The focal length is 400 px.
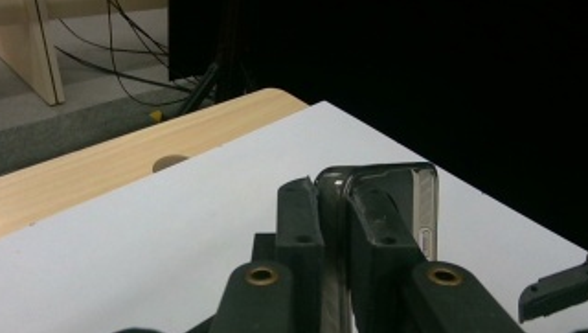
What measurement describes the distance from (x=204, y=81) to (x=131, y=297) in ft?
4.106

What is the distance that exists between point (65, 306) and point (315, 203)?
0.261 m

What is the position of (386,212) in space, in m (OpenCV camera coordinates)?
(0.021, 0.011, 0.090)

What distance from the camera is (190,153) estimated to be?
472mm

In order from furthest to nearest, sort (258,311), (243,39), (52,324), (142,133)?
(243,39)
(142,133)
(52,324)
(258,311)

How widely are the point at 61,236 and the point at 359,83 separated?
3.239 ft

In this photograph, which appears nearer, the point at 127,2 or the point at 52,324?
the point at 52,324

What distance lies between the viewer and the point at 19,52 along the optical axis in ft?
5.209

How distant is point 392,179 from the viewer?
12.1 cm

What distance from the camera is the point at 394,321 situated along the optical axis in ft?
0.259

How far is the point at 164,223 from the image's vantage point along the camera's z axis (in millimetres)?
354

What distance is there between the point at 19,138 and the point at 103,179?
1244 millimetres

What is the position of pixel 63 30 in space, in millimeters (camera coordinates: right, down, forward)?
(-1182, -696, 2072)

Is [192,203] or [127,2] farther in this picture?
[127,2]

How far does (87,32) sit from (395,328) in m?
2.423

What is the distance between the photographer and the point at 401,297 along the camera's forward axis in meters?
0.076

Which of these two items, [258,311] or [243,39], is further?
[243,39]

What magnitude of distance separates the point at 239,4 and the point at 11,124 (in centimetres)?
93.0

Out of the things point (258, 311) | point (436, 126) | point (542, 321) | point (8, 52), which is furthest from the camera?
point (8, 52)

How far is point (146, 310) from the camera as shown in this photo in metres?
0.286

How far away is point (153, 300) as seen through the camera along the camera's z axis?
0.960 feet

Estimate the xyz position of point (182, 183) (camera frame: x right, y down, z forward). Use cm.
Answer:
(-11.1, 1.7, 40.0)

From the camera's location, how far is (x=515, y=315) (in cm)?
34.2
